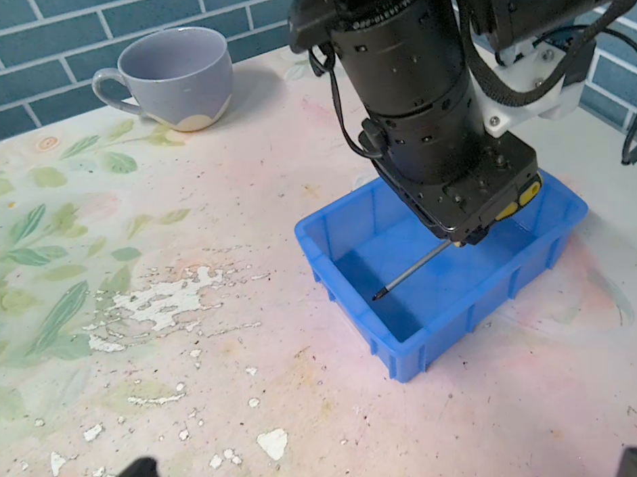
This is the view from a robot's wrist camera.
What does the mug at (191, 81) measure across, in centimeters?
13.8 centimeters.
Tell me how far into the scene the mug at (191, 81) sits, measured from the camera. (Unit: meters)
0.488 meters.
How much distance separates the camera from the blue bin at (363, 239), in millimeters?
417 millimeters.
